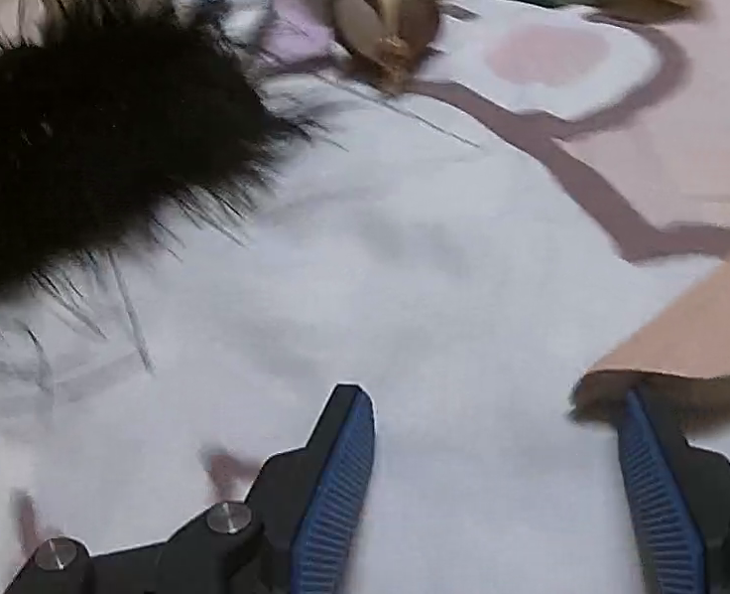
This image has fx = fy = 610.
the black furry hair clip seen at (x=51, y=172) camera distance: 6.7in
the spot at pixel (x=236, y=92) distance from viewpoint: 7.6in
the spot at pixel (x=89, y=31) distance to camera: 6.5in
greater camera distance (the spot at pixel (x=182, y=180), the spot at pixel (x=6, y=16)): the spot at pixel (x=6, y=16)
estimated depth of the spot at pixel (x=557, y=562): 3.8in
further back: the spot at pixel (x=556, y=54) or the spot at pixel (x=369, y=440): the spot at pixel (x=556, y=54)
